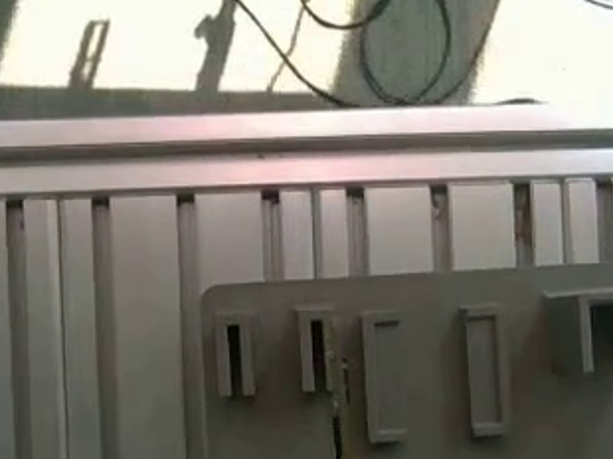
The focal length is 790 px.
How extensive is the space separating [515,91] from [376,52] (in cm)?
22.5

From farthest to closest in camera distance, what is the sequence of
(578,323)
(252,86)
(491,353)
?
1. (252,86)
2. (491,353)
3. (578,323)

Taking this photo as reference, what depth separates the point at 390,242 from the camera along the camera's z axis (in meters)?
0.371

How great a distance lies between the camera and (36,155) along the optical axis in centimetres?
37.4

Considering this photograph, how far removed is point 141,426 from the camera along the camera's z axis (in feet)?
1.174

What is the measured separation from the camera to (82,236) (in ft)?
1.211

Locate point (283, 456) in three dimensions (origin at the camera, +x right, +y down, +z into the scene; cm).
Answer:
(-1.0, 10.4, 35.1)

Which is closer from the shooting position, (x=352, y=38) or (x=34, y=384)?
(x=34, y=384)

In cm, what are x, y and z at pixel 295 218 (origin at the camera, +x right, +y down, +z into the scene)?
(-0.5, -0.4, 37.2)

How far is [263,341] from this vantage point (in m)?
0.355

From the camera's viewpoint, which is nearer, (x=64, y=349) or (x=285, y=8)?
(x=64, y=349)

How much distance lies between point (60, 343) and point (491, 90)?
101.7 cm

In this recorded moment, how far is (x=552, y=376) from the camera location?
35.8cm

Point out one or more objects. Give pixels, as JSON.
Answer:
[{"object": "ram", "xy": [345, 450]}]

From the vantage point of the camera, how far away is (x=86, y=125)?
374 mm

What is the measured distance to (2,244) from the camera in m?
0.367

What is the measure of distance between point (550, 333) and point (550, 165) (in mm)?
81

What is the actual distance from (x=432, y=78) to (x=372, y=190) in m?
0.921
